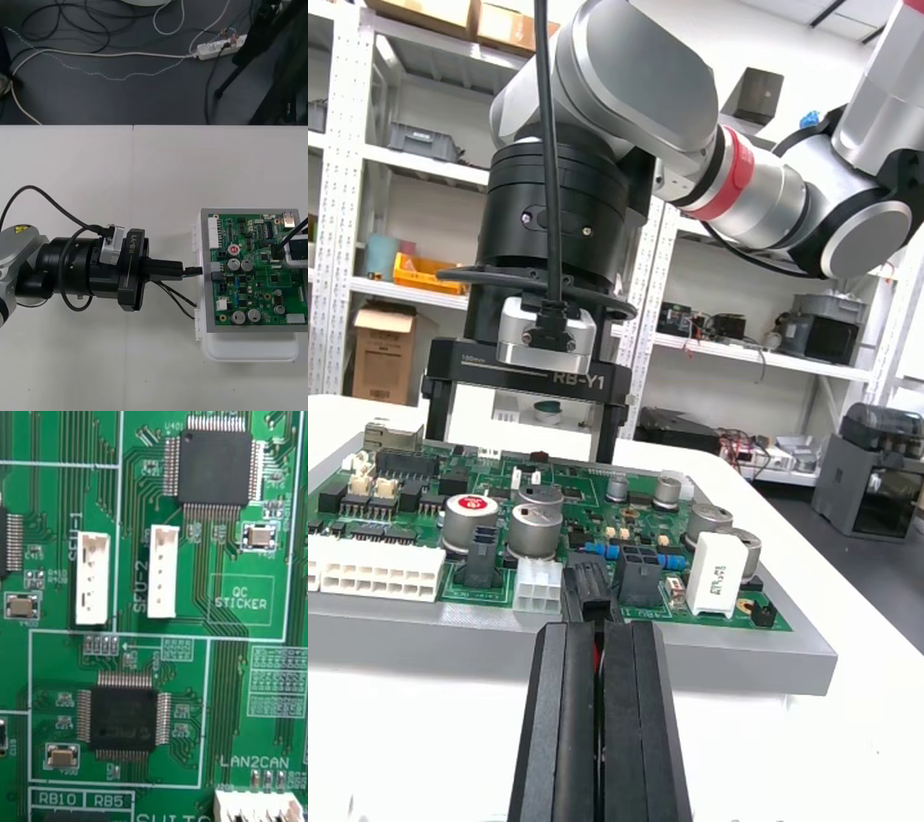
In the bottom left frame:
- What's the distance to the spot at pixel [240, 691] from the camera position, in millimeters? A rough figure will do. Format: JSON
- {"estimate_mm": 66}
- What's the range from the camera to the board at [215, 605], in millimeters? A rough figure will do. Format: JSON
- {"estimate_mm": 65}
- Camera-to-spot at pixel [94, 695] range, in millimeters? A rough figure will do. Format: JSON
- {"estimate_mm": 65}
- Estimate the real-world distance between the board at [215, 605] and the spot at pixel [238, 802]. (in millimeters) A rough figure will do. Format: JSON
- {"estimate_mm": 30}
